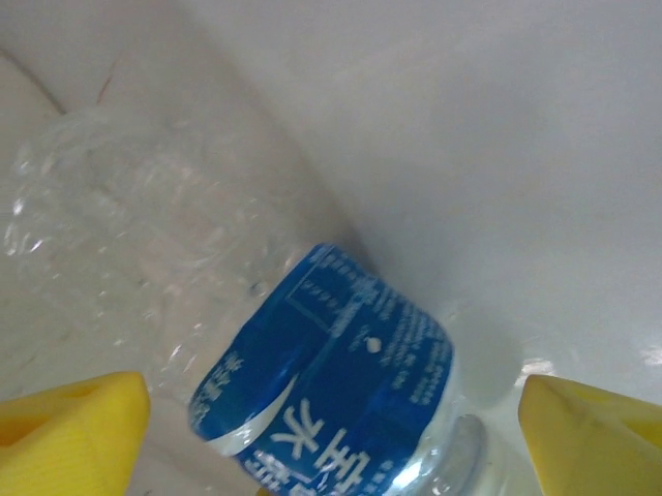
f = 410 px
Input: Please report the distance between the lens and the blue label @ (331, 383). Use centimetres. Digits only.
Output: 8.4
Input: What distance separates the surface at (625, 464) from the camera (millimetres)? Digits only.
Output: 63
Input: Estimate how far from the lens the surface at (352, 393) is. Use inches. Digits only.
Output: 3.3
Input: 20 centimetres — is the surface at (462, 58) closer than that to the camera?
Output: yes
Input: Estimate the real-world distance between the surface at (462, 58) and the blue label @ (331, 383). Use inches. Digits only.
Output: 3.5
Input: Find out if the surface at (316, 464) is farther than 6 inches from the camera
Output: no
